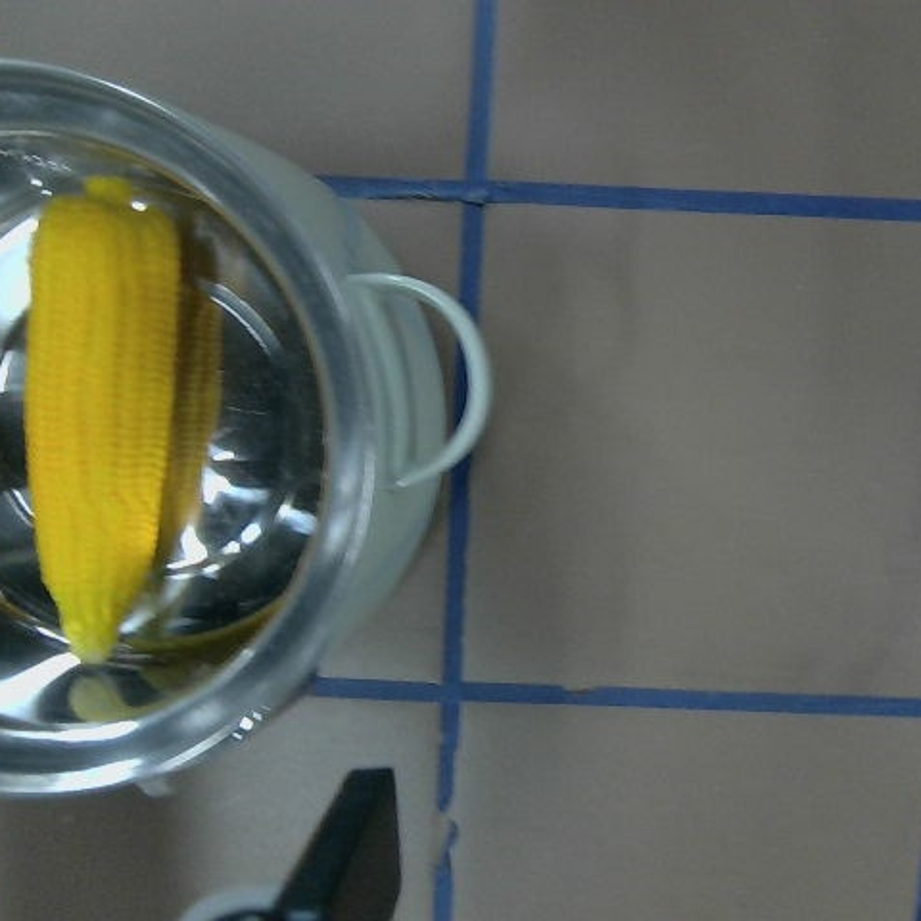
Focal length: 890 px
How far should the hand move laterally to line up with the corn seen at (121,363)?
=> left: 7.4 inches
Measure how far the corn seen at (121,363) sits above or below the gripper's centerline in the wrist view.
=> up: 3.0 inches
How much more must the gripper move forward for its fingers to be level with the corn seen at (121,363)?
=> roughly 6.8 inches
